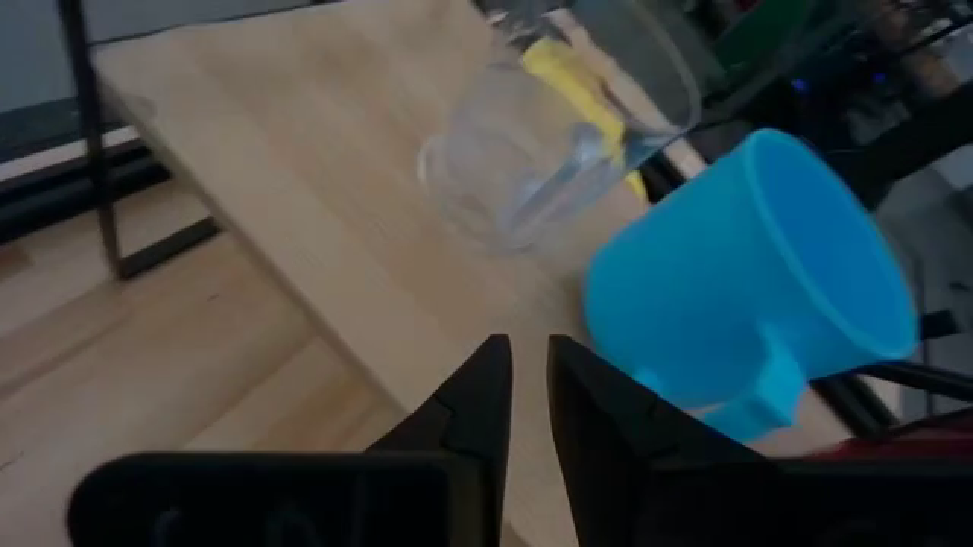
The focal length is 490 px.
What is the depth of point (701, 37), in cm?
313.6
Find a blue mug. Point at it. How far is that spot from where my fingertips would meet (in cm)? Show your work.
Where the fingertips would meet: at (535, 364), depth: about 11.0 cm
Blue mug: at (745, 274), depth: about 14.8 cm
Forward = object depth - fingertip depth = 14.8 - 11.0 = 3.8 cm
Right of the fingertips: about 6.7 cm
Down from the fingertips: about -2.0 cm
Distance = sqrt(forward^2 + right^2 + down^2) = sqrt(3.8^2 + 6.7^2 + (-2.0)^2) = 8.0 cm
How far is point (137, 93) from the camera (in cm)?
15.8
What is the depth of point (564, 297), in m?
0.218
